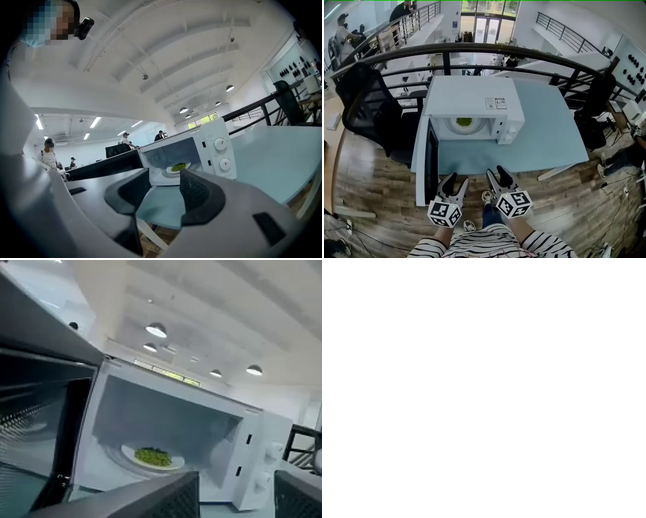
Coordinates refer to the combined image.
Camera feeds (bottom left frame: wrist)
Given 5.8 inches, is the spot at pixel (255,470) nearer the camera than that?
nope
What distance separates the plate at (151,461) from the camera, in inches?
16.3 inches
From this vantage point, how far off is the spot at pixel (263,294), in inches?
120.9 inches
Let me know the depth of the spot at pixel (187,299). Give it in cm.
436.9 centimeters
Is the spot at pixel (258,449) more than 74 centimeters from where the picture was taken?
nope
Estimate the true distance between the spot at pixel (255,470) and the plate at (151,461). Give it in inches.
9.3 inches
